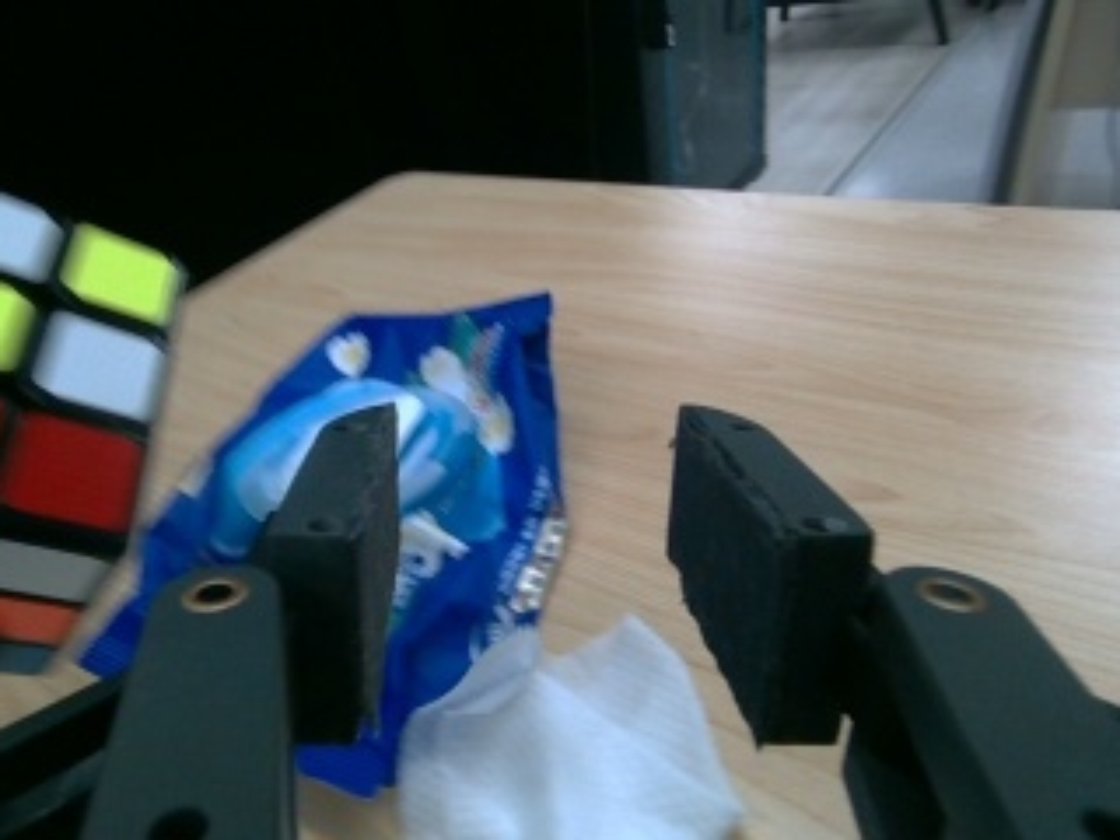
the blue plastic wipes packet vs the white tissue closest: the white tissue
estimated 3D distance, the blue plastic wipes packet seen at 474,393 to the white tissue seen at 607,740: 5.7 in
